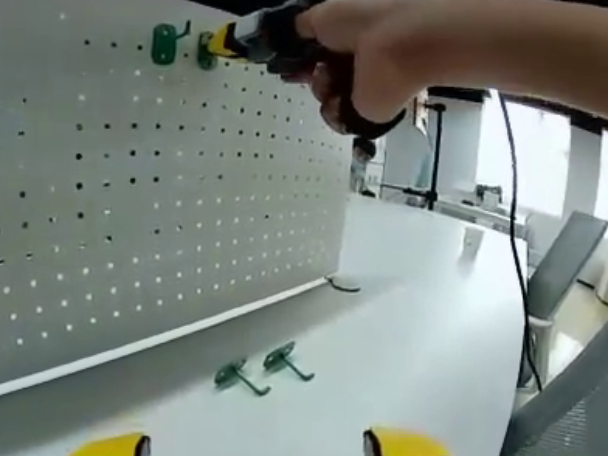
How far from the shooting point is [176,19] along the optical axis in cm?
25.8

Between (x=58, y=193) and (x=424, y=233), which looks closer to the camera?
(x=58, y=193)

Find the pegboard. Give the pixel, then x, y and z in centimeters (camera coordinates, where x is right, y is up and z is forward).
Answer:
(78, 183), at (-18.5, 4.5, 22.8)

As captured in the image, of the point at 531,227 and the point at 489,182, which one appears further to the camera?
the point at 489,182

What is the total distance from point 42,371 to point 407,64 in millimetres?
375

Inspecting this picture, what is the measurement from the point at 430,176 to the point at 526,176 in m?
3.675

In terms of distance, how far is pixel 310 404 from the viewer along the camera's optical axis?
26.8cm

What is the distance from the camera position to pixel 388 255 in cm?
80.7

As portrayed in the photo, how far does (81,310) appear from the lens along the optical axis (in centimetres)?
24.6

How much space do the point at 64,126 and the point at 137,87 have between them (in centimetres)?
7.5

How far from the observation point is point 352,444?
224mm

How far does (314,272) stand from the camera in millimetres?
537

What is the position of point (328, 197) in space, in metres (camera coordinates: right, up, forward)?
(0.038, 0.048, 0.519)

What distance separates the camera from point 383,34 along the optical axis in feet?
0.491

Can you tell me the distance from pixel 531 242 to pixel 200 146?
5589mm

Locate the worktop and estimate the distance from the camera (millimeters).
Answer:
[374,307], 493 millimeters

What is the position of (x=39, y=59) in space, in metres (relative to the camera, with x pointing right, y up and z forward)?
(-0.196, 0.148, 0.172)

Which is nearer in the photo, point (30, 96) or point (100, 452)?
point (100, 452)

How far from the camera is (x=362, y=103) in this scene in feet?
0.640
